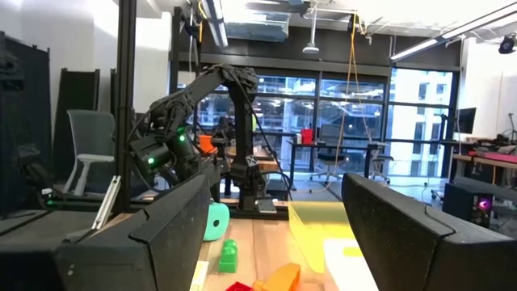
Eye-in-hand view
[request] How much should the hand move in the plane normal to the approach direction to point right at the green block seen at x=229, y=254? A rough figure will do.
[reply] left: 2 in and down: 12 in
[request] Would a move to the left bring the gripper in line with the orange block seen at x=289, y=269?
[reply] no
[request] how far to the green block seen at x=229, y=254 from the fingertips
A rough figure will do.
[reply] approx. 17 in
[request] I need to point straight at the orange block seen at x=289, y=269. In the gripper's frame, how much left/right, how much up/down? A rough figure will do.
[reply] right: 2 in and down: 12 in
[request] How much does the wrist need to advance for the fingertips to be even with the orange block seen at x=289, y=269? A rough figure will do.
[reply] approx. 10 in
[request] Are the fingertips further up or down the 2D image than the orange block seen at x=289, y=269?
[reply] up
